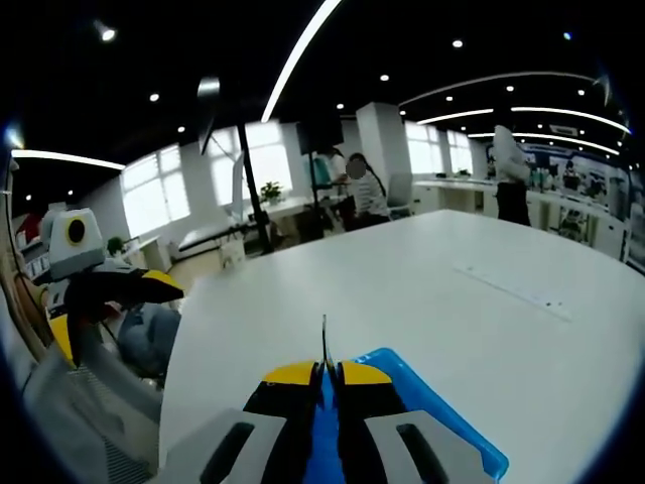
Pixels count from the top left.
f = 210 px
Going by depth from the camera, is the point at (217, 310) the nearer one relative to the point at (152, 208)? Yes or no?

yes

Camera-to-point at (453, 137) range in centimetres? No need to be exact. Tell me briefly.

Depth: 473 centimeters.

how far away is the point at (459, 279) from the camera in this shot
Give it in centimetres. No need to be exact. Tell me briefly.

36 centimeters.

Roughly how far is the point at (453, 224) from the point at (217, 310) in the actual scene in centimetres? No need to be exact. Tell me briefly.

About 83 centimeters.

